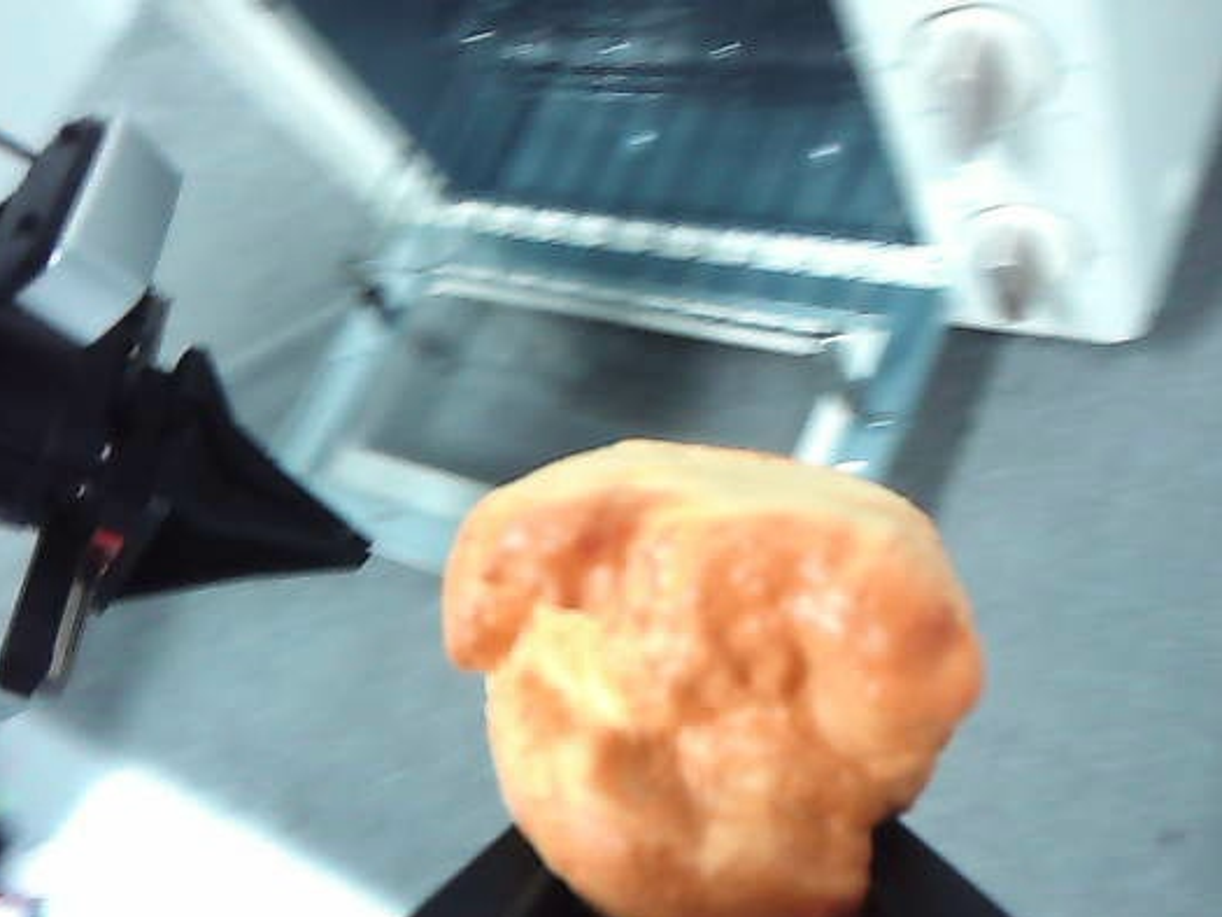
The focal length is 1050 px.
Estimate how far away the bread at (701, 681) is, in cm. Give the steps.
Physical size: about 4.6 cm
Edges: (454, 548), (915, 796)
Size in pixels = sqrt((915 - 454)^2 + (796 - 548)^2) = 523 px
Depth = focal length * physical size / size in pixels = 1050 * 4.6 / 523 = 9.2 cm
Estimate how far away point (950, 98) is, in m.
0.27
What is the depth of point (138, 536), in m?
0.34
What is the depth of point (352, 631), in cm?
49.6
